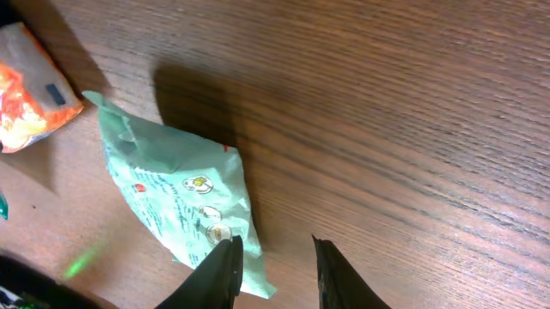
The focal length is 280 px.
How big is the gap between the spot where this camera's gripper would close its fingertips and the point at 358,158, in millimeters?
59

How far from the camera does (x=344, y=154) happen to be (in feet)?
0.42

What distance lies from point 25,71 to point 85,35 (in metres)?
0.04

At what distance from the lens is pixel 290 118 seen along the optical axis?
12.7 cm

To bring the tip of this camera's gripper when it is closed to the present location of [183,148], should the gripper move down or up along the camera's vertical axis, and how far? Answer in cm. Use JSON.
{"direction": "up", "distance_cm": 3.7}

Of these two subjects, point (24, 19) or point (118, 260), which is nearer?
point (24, 19)

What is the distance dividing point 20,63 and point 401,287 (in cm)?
23.7

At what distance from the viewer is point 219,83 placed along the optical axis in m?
0.13

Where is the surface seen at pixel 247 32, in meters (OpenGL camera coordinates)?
(-0.010, 0.050, -0.115)

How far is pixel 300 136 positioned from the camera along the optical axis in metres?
0.13

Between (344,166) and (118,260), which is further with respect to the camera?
(118,260)

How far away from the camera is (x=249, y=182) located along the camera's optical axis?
6.11 inches

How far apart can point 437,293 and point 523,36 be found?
128mm

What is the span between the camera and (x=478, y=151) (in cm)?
10.7

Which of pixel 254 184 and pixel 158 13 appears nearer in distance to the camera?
pixel 158 13

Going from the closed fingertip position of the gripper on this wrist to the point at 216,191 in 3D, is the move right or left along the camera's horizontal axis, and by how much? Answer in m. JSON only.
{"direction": "left", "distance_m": 0.024}

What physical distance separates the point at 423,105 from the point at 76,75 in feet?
0.60

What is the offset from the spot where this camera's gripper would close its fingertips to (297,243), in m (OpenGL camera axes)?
(0.015, -0.019, -0.072)

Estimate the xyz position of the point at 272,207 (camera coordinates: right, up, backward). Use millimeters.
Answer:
(0, -31, -159)

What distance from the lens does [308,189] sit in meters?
0.14

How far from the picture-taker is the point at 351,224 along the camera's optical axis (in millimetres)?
145

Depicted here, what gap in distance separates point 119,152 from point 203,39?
0.203 feet

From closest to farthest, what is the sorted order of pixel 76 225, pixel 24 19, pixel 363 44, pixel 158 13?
pixel 363 44, pixel 158 13, pixel 24 19, pixel 76 225

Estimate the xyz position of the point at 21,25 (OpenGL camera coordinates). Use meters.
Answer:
(-0.136, 0.069, -0.149)

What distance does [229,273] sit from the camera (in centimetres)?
8.5

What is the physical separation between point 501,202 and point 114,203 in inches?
9.48

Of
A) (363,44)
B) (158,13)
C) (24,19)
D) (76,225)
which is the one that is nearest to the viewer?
(363,44)
